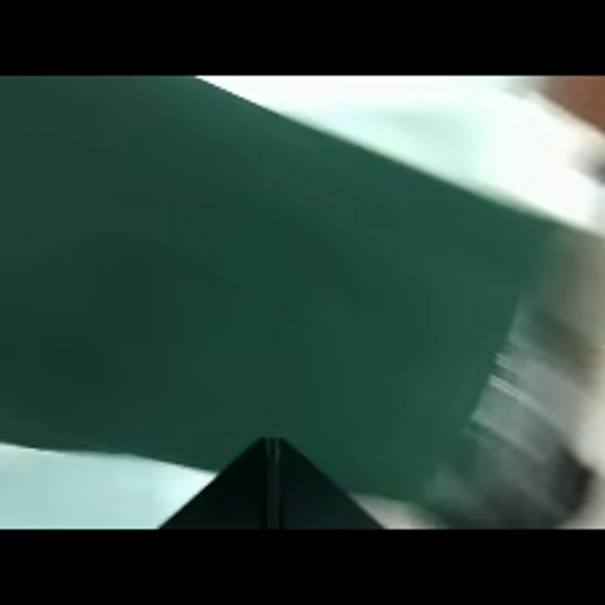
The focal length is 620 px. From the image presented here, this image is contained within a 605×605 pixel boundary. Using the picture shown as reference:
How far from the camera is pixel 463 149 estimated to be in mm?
348

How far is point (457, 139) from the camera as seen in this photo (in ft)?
1.137

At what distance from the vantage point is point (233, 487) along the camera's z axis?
0.154 m

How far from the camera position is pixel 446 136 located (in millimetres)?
346

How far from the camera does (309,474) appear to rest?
16.5 cm

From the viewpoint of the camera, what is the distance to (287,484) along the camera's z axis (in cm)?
15.8

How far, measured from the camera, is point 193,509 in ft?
0.462

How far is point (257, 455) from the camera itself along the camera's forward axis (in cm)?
17.7

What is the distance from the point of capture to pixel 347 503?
14.5 centimetres
